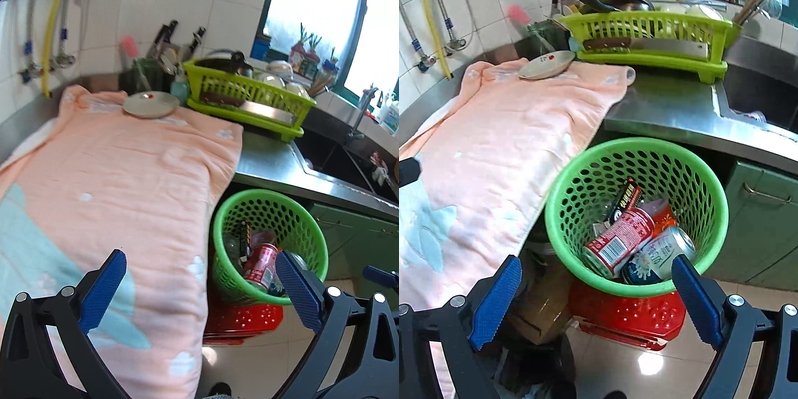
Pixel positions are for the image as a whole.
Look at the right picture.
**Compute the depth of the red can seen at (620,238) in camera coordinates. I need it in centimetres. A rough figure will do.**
roughly 31 centimetres

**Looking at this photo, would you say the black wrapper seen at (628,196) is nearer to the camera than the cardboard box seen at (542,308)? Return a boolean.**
true

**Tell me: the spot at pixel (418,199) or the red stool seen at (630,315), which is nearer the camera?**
the spot at pixel (418,199)

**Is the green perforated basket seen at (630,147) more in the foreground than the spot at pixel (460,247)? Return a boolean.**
false

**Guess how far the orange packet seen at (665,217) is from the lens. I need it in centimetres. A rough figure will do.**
roughly 39 centimetres

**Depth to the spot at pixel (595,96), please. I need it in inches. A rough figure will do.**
roughly 16 inches

